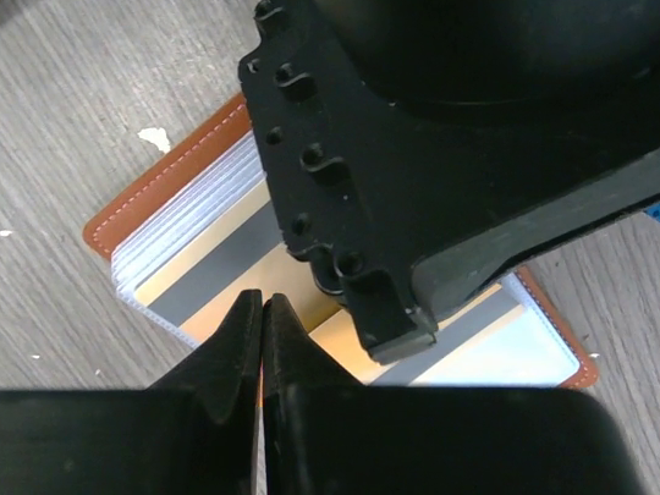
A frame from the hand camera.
deeper of the spot at x=576, y=208 and the spot at x=31, y=436: spot at x=576, y=208
measured depth of the spot at x=317, y=291 (cm): 16.4
camera distance the spot at x=59, y=359 minus the spot at x=289, y=242 (cm): 10.0
the spot at x=505, y=225 depth value (cm): 6.7
the spot at x=353, y=199 observed depth (cm): 8.3
